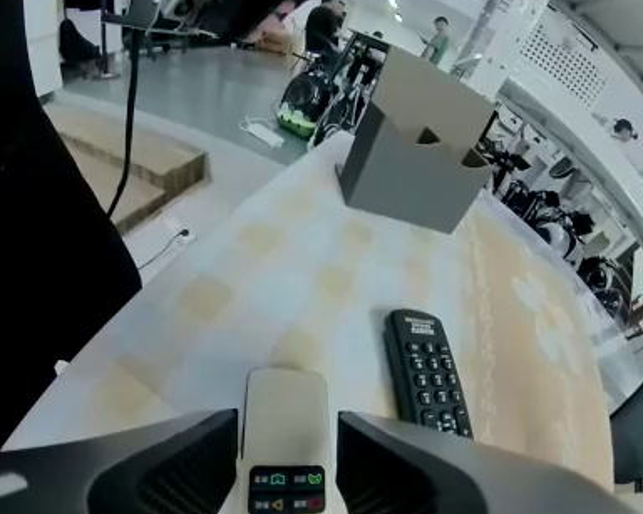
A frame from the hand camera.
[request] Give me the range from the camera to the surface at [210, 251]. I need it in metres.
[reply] 0.18 metres
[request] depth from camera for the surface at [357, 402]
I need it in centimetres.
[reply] 14 centimetres
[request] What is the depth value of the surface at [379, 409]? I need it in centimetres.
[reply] 14 centimetres
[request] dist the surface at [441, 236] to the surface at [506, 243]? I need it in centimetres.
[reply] 21 centimetres
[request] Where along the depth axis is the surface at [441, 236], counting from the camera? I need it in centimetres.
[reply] 33 centimetres
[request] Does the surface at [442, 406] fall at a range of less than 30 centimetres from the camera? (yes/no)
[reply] yes
